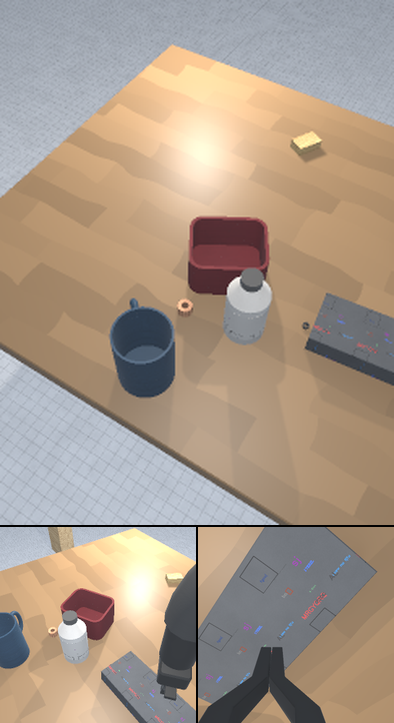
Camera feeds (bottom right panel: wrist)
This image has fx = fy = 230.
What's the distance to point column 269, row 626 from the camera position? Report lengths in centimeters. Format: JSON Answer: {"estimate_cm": 19.3}
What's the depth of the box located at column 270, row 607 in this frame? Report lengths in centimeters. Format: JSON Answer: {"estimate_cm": 18.5}
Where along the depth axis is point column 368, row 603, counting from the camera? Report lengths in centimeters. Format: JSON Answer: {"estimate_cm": 22.4}
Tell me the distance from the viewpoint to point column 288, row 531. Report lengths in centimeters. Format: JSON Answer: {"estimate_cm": 15.8}
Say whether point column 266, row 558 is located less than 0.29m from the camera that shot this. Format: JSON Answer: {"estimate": true}
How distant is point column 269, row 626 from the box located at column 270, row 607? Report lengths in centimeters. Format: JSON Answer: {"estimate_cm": 1.7}
